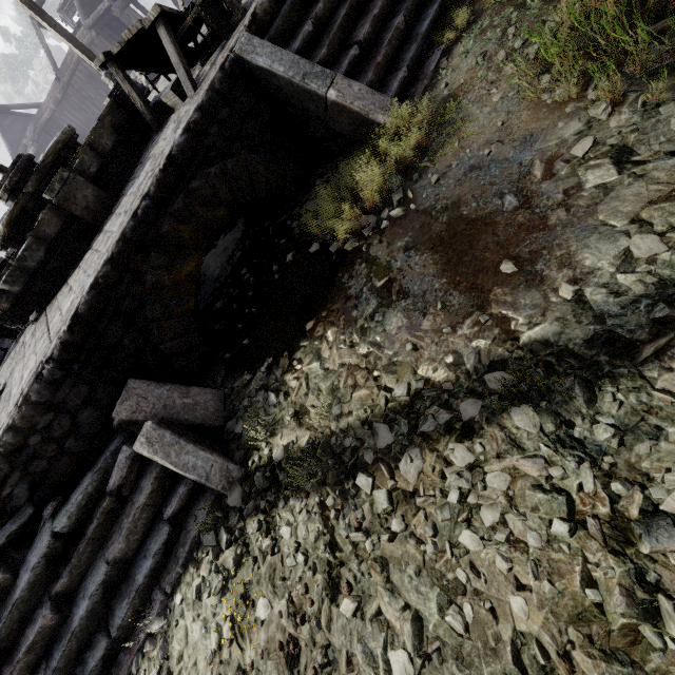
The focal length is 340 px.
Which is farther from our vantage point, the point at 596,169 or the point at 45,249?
the point at 45,249

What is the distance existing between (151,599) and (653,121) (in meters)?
5.68

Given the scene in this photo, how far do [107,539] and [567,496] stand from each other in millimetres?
4205

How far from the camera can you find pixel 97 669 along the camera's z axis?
3244 mm

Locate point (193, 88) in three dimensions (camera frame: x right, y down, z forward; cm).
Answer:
(-212, -367, 497)

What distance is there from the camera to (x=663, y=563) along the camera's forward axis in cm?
145

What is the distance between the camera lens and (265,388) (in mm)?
3656

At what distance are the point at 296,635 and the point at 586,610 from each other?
183 cm

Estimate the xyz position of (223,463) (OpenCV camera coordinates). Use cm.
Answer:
(-114, 125, 335)

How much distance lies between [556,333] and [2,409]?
258 inches

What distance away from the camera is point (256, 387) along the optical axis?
3.76 metres

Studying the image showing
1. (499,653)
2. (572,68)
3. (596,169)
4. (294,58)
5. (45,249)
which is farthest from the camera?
(45,249)

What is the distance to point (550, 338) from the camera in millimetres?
2076

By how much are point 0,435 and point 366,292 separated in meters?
3.93

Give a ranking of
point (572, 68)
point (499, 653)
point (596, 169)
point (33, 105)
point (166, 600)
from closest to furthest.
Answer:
point (499, 653) → point (596, 169) → point (572, 68) → point (166, 600) → point (33, 105)

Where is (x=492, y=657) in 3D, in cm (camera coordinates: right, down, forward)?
(76, 158, 167)

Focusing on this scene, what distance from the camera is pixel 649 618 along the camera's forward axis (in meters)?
1.41

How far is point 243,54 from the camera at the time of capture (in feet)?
12.7

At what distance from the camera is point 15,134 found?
3072cm

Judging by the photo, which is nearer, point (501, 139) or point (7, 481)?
point (501, 139)

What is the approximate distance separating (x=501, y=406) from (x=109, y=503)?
12.6 feet

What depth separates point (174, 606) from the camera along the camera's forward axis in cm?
321

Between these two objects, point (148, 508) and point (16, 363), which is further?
point (16, 363)
